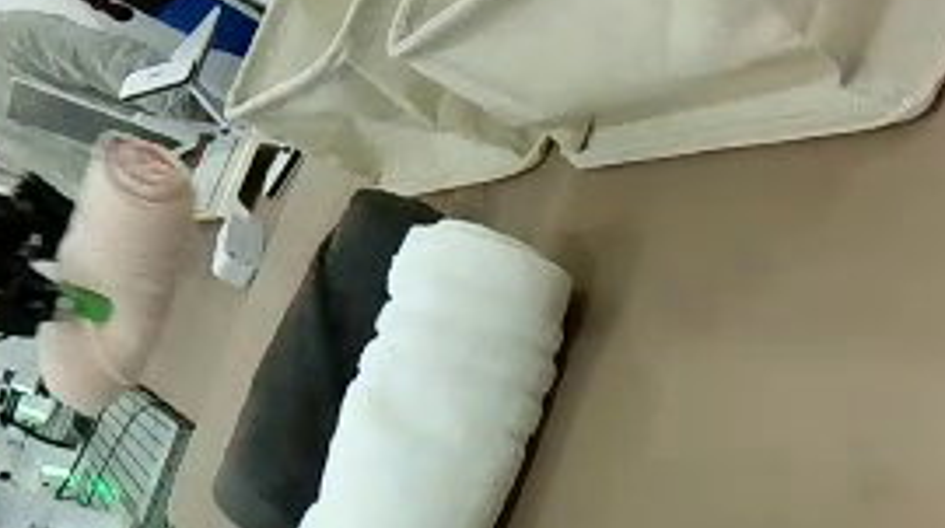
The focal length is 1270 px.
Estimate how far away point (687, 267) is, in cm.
51.7
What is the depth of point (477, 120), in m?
0.690
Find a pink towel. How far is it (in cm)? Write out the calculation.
Pixel: (124, 250)
Edge pixels: (58, 259), (168, 293)
Size in the image = √((168 - 58)² + (293 - 259)²) = 115 px
Real size ≈ 7.8 cm
Depth = focal length · real size / size in the image = 1270 · 7.8 / 115 = 86.1 cm
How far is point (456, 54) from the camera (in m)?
0.561
